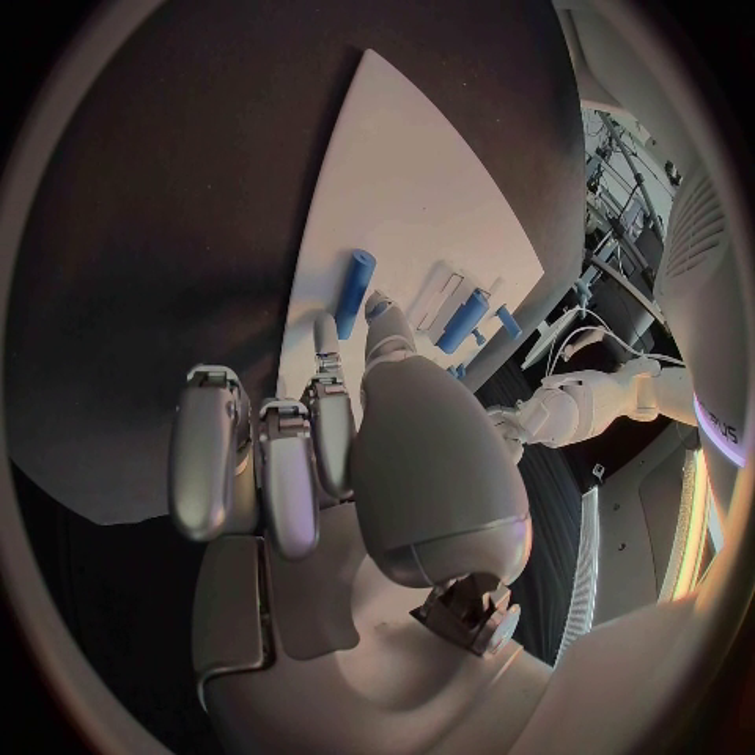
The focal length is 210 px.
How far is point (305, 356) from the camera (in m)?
0.157
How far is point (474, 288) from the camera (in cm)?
17.1
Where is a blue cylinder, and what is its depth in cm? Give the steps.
Location: (471, 313)
Opposite edges: (442, 350), (483, 295)
Apparent size = √((483 − 442)² + (350 − 295)²) = 69 px
True size ≈ 6.1 cm
Distance = focal length × true size ÷ apparent size = 210 × 6.1 ÷ 69 = 18.6 cm
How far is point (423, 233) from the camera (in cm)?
12.7
